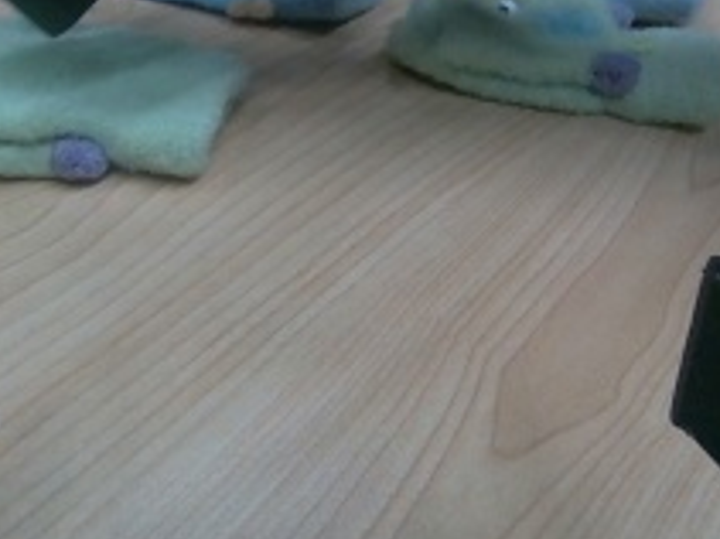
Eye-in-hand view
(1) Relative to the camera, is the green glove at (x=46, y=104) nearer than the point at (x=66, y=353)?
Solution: Nope.
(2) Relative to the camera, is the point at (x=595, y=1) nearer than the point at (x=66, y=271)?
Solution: Nope.
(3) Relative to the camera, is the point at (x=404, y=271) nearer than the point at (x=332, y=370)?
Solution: Nope.
